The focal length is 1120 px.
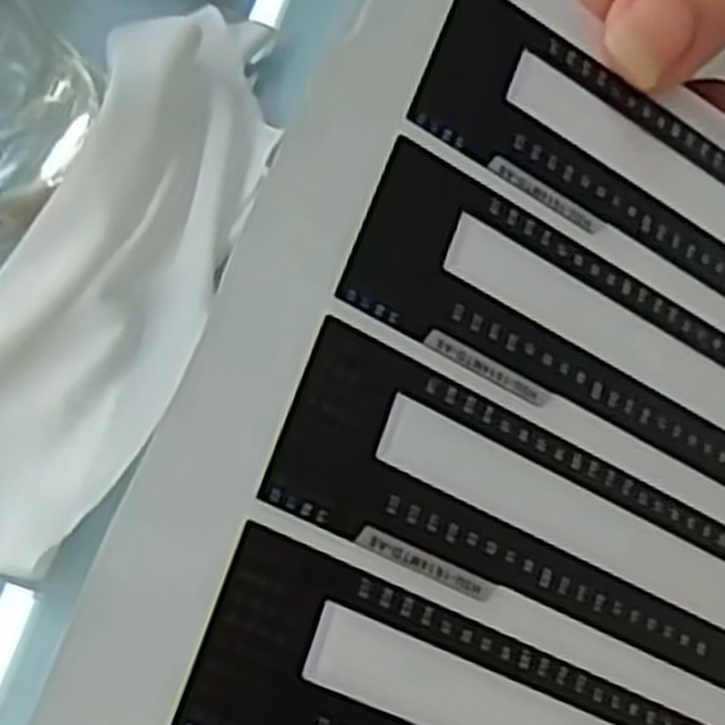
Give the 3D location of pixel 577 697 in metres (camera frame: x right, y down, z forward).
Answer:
(0.032, 0.050, 0.170)

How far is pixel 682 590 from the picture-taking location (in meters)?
0.184

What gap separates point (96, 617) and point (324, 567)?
0.105 feet

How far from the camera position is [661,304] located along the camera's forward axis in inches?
7.60

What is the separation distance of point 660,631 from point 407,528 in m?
0.048

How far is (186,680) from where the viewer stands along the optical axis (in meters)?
0.144

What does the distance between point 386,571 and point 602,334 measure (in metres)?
0.057

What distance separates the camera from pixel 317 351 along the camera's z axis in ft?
0.537

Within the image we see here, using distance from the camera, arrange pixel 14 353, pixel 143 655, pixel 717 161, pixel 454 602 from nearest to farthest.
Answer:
pixel 143 655 < pixel 454 602 < pixel 717 161 < pixel 14 353

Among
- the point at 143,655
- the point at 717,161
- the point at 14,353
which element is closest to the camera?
the point at 143,655

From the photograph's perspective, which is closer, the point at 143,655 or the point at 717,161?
the point at 143,655

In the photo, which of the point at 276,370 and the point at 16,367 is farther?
the point at 16,367

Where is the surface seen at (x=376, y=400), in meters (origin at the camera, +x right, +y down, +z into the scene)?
(0.002, 0.006, 0.166)

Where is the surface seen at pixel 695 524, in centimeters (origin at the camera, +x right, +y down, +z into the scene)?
(5.6, 2.7, 18.8)

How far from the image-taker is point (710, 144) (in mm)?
202

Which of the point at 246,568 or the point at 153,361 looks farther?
the point at 153,361

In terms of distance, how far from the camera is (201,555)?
15.0 centimetres

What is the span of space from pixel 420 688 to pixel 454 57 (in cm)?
9.9

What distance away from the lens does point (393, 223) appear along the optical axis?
0.567ft

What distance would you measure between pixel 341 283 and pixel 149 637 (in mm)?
58

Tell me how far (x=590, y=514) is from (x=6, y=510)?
0.163 metres

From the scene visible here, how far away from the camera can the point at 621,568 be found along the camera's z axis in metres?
0.179

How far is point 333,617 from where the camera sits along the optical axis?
15.5cm
